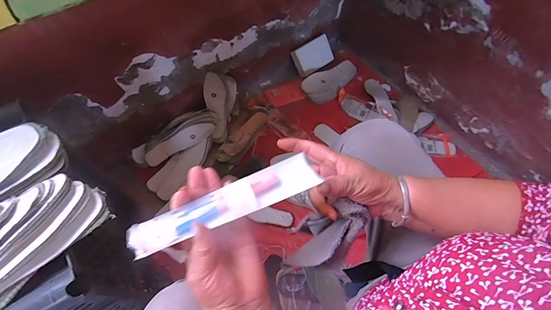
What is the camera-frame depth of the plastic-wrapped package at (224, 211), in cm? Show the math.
Opposite edges: (127, 247), (312, 168)
Actual size across the line of sight ≈ 20.4 cm
Size in the image = √((312 − 127)² + (247 − 168)²) = 201 px
Focal length ≈ 300 px
Distance from the camera = focal length × actual size ÷ size in the image = 300 × 20.4 ÷ 201 = 30.4 cm
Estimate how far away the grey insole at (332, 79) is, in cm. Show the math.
Opposite edges: (304, 92), (356, 68)
Actual size across the line of sight ≈ 21.3 cm
Size in the image = √((356 − 304)² + (92 − 68)²) = 57 px
Distance from the camera = focal length × actual size ÷ size in the image = 300 × 21.3 ÷ 57 = 112.1 cm
